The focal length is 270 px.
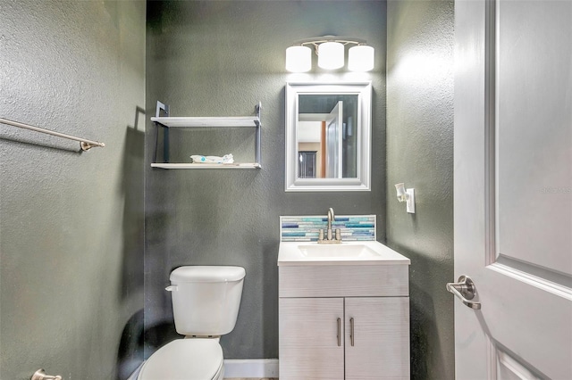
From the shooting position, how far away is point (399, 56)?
61.0 inches

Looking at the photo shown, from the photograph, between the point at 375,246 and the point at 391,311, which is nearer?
the point at 391,311

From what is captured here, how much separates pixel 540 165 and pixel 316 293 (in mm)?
1010

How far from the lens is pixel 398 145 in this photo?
5.14 ft

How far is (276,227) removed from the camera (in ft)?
5.79

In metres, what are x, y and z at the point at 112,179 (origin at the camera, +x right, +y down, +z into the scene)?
(-0.91, -0.05, 1.43)

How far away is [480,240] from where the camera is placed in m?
0.65

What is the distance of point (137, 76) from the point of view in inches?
64.9

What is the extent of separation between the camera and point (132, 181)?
1624mm

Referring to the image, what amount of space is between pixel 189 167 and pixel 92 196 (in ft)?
1.72

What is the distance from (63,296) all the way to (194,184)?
2.83 feet

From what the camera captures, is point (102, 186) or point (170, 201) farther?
point (170, 201)

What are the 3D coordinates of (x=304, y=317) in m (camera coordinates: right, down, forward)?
(0.09, 0.60, 1.29)

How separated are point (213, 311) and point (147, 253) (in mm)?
605

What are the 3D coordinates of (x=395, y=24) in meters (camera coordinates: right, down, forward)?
(0.65, -0.98, 1.61)

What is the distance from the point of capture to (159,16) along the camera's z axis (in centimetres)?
175

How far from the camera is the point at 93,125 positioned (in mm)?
1271

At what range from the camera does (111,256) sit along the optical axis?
1417 mm

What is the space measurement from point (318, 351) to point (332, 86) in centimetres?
151

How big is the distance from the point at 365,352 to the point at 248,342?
2.62 ft

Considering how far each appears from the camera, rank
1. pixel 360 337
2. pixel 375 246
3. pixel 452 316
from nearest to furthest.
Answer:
pixel 452 316
pixel 360 337
pixel 375 246

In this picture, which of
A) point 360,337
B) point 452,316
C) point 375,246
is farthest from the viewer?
point 375,246

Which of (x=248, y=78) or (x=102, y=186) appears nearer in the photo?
(x=102, y=186)
